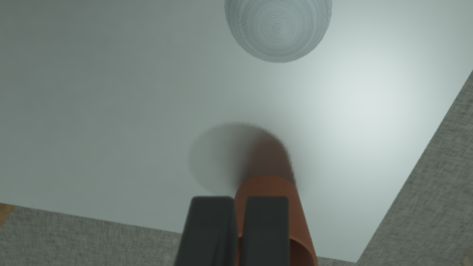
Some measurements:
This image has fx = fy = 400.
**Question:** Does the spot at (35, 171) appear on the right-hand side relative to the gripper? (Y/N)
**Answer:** N.

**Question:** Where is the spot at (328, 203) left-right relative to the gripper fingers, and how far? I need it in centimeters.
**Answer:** 5.0 centimeters right.

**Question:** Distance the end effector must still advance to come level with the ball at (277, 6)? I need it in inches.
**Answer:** 6.3 inches.

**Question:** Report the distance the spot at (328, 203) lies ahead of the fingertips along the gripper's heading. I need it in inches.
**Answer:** 8.8 inches.

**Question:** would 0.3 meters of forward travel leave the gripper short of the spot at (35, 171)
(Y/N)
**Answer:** N.

